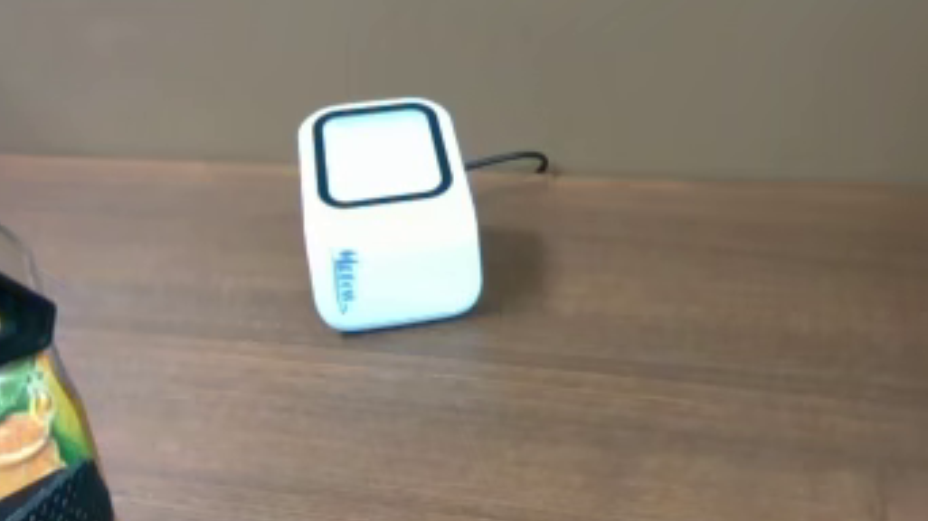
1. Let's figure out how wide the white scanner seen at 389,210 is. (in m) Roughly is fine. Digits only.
0.09
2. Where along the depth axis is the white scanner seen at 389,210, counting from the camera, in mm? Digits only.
468
